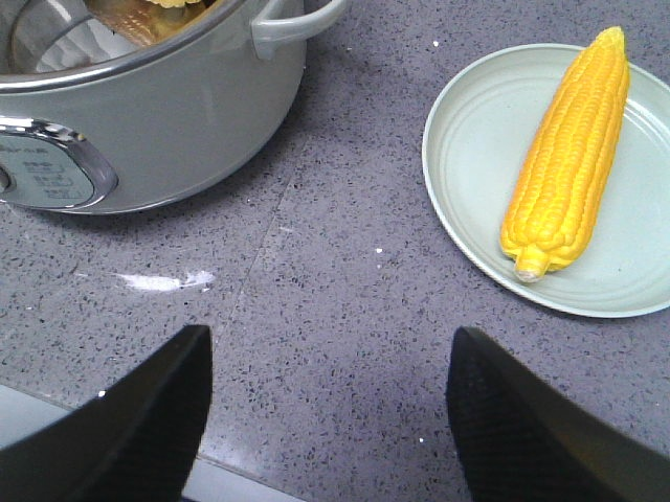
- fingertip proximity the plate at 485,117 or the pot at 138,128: pot
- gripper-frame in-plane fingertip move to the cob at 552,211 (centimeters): right 12, then down 2
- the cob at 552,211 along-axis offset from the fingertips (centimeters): 18
